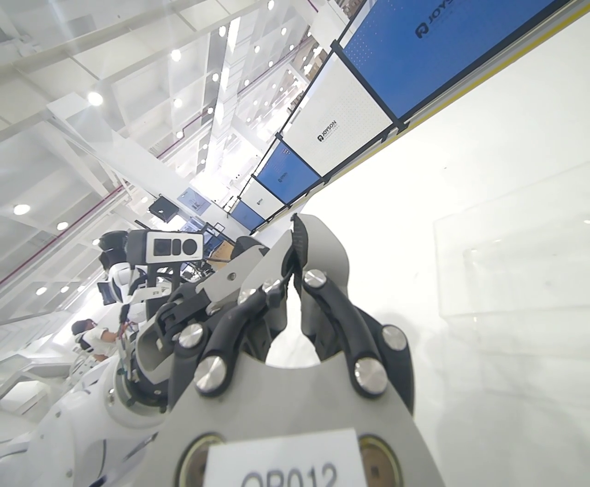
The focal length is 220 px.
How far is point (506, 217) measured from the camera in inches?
7.32

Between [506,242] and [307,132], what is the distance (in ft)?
9.31

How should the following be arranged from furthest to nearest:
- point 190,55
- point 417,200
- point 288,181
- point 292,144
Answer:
point 190,55 > point 288,181 > point 292,144 > point 417,200

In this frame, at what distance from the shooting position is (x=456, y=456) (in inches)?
4.58

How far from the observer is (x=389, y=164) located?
43.7 cm

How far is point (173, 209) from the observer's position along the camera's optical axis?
478.2 cm

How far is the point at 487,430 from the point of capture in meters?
0.11

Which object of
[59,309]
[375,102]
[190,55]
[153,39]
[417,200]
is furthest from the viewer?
[59,309]

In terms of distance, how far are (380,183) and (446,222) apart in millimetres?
204

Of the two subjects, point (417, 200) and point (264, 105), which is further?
point (264, 105)

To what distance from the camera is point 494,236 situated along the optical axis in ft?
0.60

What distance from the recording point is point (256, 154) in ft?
23.29

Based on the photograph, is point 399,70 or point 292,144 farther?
point 292,144

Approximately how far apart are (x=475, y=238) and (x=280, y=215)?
402.9 centimetres

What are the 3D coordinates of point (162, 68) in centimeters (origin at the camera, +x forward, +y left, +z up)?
(504.2, 335.8, 402.5)

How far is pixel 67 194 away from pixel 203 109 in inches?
173.21

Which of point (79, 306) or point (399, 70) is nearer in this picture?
point (399, 70)

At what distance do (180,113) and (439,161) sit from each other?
7.75 metres

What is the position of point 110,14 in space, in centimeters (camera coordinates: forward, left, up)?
(407.6, 379.9, 437.5)

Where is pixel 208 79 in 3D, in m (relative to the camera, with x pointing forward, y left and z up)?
(6.107, 2.678, 4.533)

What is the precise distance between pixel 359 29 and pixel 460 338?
8.054ft

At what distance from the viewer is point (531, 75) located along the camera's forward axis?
0.27 metres

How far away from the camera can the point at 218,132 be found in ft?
21.90
